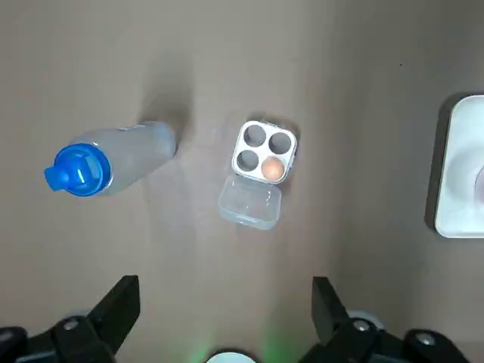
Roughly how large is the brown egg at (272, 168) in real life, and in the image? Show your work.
True size ≈ 4.0 cm
Endpoints: (265, 178), (279, 160)
Size in the image = sqrt((279 - 265)^2 + (178 - 160)^2) = 23 px
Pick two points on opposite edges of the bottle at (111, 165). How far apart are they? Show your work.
True size ≈ 8.8 cm
Endpoints: (105, 129), (116, 192)
Size in the image = sqrt((116 - 105)^2 + (192 - 129)^2) = 64 px
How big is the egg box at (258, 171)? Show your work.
True size ≈ 18.1 cm
Endpoints: (244, 224), (272, 124)
Size in the image = sqrt((272 - 244)^2 + (224 - 124)^2) = 104 px
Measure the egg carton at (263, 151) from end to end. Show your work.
True size ≈ 10.7 cm
Endpoints: (236, 144), (293, 160)
Size in the image = sqrt((293 - 236)^2 + (160 - 144)^2) = 59 px
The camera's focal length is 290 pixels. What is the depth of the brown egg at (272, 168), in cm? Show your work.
Distance from the camera = focal length * true size / size in the image = 290 * 4.0 / 23 = 50.4 cm
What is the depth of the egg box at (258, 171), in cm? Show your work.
Distance from the camera = focal length * true size / size in the image = 290 * 18.1 / 104 = 50.5 cm
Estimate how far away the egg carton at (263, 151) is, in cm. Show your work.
Distance from the camera = focal length * true size / size in the image = 290 * 10.7 / 59 = 52.6 cm
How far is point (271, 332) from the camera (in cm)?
66.3
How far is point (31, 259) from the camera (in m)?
0.661
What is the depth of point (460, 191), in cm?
54.9
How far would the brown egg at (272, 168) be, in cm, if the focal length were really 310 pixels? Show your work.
Distance from the camera = focal length * true size / size in the image = 310 * 4.0 / 23 = 53.9 cm
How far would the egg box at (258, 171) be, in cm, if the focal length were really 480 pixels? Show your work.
Distance from the camera = focal length * true size / size in the image = 480 * 18.1 / 104 = 83.5 cm
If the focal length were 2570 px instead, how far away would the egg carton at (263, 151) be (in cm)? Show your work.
Distance from the camera = focal length * true size / size in the image = 2570 * 10.7 / 59 = 466.1 cm
